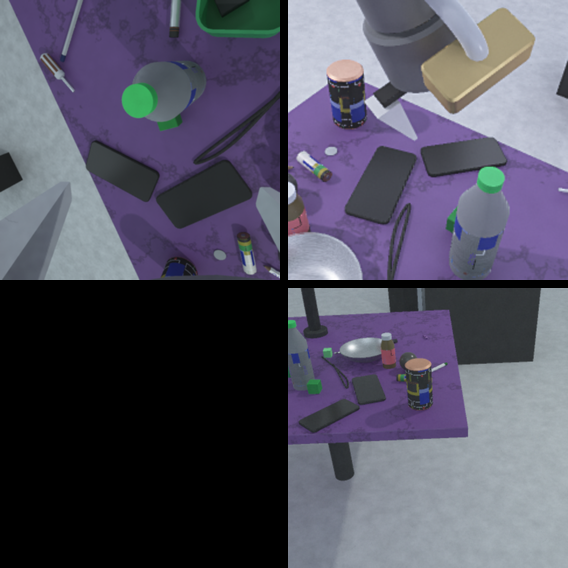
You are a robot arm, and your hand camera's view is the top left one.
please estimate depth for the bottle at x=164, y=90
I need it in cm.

Estimated at 23.2 centimeters.

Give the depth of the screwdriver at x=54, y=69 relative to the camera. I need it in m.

Close to 0.450 meters.

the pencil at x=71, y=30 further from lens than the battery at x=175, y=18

Yes.

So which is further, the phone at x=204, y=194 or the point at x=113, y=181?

The point at x=113, y=181 is more distant.

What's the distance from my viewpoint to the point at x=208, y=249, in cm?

Its depth is about 45.9 centimeters.

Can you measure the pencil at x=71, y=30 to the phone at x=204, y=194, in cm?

Looks like 36.8 centimeters.

